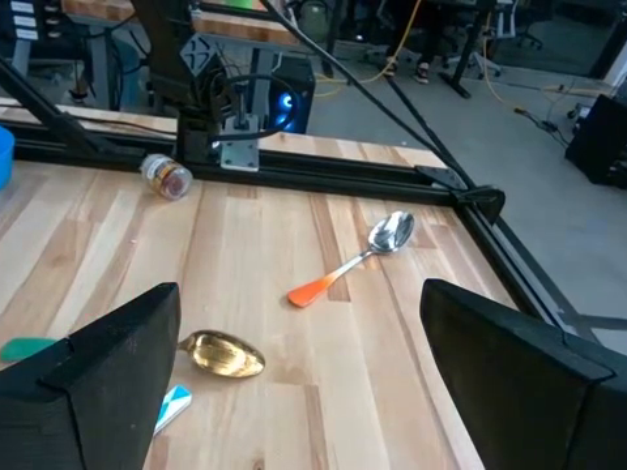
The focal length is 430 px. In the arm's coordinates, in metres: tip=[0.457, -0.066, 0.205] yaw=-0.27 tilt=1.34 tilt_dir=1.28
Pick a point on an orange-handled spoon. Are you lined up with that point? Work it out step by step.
Orange-handled spoon: pixel (391, 234)
Where the gripper would land, going straight down: below the image
Gap right in the image ~ 0.146 m
Gap up in the image ~ 0.324 m
Image right, in the arm's axes = (cos(yaw), sin(yaw)) = (cos(-0.27), sin(-0.27)) = (0.964, -0.267)
Image up, in the arm's axes = (-sin(yaw), cos(yaw)) = (0.267, 0.964)
Move = gap right * image right + gap up * image up = 0.146 * (0.964, -0.267) + 0.324 * (0.267, 0.964) = (0.227, 0.273) m
Goal = tip + move = (0.457, -0.066) + (0.227, 0.273) = (0.684, 0.207) m
Distance to move = sqrt(0.227**2 + 0.273**2) = 0.355 m
Lined up (within 0.02 m)? 0.355 >= 0.02, so no
